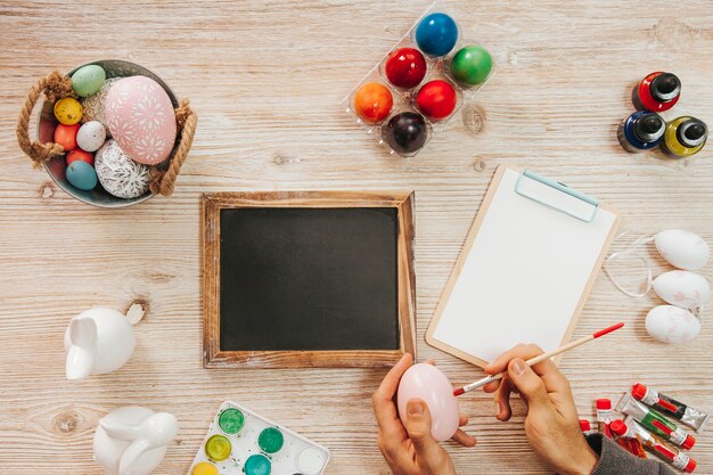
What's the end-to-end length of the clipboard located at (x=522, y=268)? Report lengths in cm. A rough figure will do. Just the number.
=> 24
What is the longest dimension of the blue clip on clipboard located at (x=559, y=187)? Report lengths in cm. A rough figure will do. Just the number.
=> 10
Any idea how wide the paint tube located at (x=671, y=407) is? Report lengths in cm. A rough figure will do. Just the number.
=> 2
